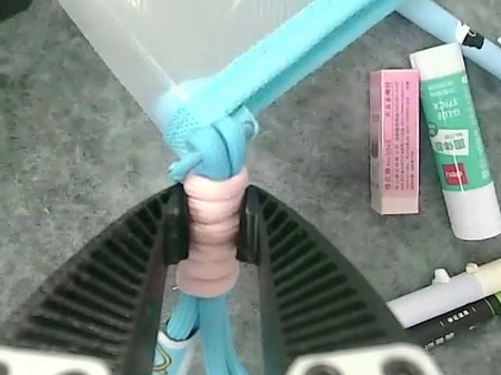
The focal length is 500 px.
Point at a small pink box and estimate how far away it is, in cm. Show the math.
Position in the image: (394, 140)
Edges: (394, 69), (394, 214)
Apparent span = 214 - 69 = 145 px
True span: about 5.9 cm
Distance = focal length * true span / apparent span = 500 * 5.9 / 145 = 20.3 cm
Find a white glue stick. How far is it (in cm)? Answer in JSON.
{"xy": [459, 144], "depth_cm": 20.3}
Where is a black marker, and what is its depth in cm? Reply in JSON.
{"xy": [487, 305], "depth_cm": 21.3}
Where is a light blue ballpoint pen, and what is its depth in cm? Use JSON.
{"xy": [498, 56], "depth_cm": 21.3}
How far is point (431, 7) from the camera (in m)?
0.211
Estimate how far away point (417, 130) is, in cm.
20.2
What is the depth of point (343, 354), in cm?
7.9
